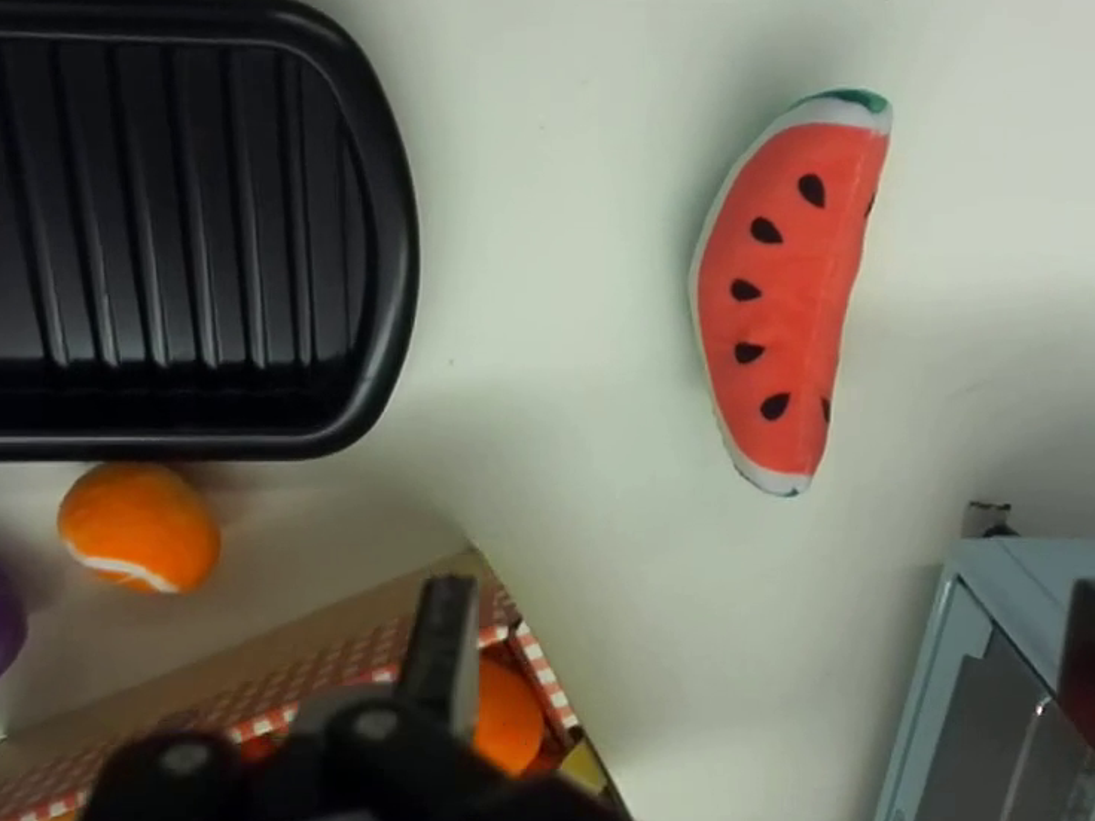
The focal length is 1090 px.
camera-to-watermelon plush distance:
0.362 metres
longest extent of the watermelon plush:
0.126 metres
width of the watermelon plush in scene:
0.054 metres
